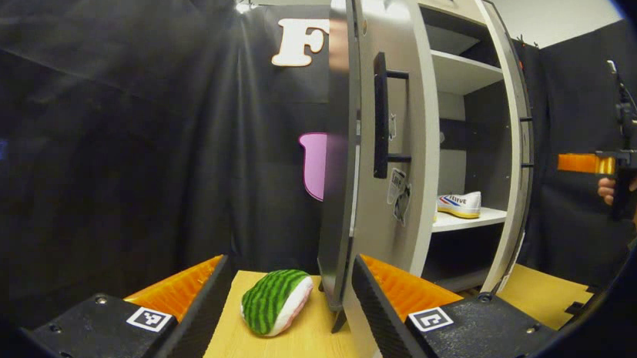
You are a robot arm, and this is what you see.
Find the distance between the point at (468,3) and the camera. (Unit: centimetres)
44.6cm

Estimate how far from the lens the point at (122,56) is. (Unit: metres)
0.281m

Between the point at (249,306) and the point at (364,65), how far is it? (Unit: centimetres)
64.2cm

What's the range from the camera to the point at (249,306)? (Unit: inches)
19.8in

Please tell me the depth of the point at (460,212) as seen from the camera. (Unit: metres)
0.539m

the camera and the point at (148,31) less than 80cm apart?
Yes

